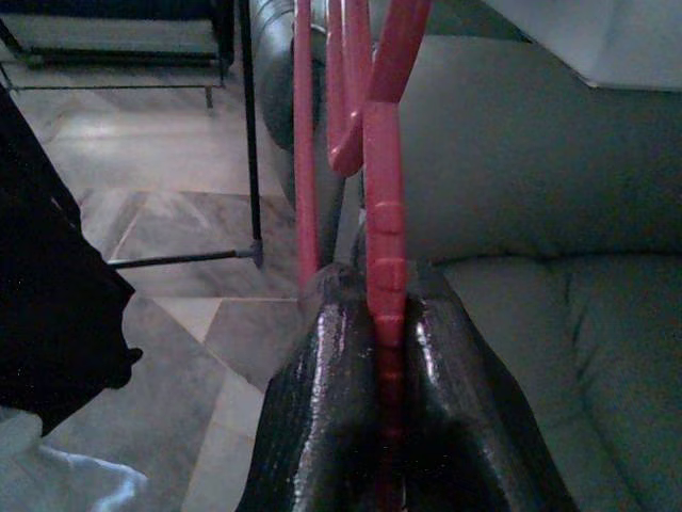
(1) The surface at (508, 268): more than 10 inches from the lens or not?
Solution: yes
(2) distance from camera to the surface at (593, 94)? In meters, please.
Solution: 0.427 meters
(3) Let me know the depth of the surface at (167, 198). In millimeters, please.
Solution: 999 millimeters
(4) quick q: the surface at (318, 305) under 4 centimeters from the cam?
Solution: no
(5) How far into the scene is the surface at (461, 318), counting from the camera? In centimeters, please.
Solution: 6.7 centimeters
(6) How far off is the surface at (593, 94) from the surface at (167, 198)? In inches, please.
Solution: 34.1 inches
